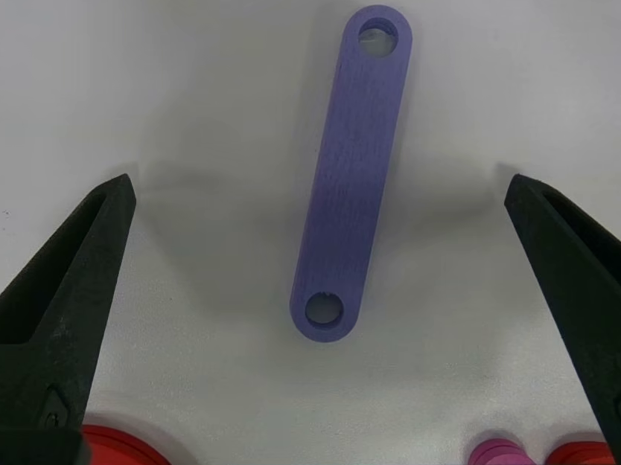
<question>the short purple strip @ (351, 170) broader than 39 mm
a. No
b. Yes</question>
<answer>a.</answer>
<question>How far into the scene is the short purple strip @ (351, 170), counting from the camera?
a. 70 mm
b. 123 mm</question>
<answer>b.</answer>
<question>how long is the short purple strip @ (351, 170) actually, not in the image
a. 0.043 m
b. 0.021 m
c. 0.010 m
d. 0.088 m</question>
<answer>d.</answer>
